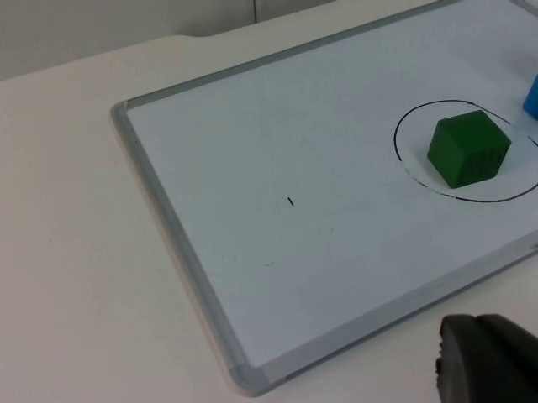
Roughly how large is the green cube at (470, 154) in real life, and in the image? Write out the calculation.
Physical size ≈ 6.7 cm
Edge pixels: (460, 115), (477, 181)
Size in the image = √((477 - 460)² + (181 - 115)²) = 68 px
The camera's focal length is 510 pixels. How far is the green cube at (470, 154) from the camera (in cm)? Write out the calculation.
Distance = focal length · physical size / size in the image = 510 · 6.7 / 68 = 50.2 cm
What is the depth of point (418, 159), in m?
0.539
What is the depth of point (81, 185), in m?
0.537
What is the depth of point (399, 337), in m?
0.415
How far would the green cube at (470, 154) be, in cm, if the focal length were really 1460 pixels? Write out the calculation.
Distance = focal length · physical size / size in the image = 1460 · 6.7 / 68 = 143.9 cm
